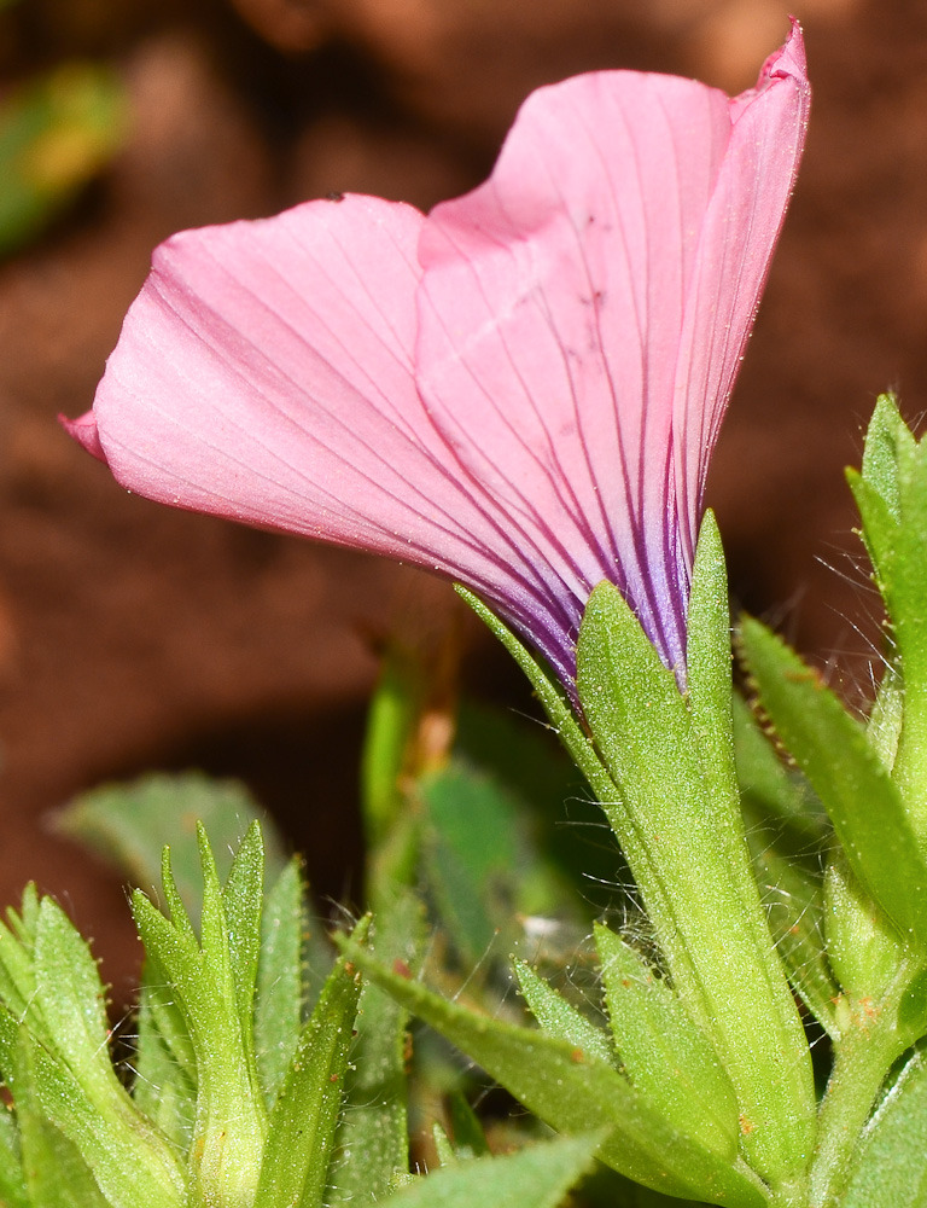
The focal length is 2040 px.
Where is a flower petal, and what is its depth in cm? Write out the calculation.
Position in the image: (605, 314)
Edge pixels: (561, 590), (648, 77)
Size in the image = sqrt((648 - 561)^2 + (590 - 77)^2) = 520 px
Real size: about 1.3 cm
Distance = focal length * real size / size in the image = 2040 * 1.3 / 520 = 5.1 cm
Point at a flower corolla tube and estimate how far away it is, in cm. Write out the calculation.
Position in the image: (482, 350)
Edge pixels: (126, 483), (771, 248)
Size in the image = sqrt((771 - 126)^2 + (483 - 248)^2) = 686 px
Real size: about 1.7 cm
Distance = focal length * real size / size in the image = 2040 * 1.7 / 686 = 5.1 cm
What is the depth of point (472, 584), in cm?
5.6
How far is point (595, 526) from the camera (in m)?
0.055
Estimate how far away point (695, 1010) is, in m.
0.055
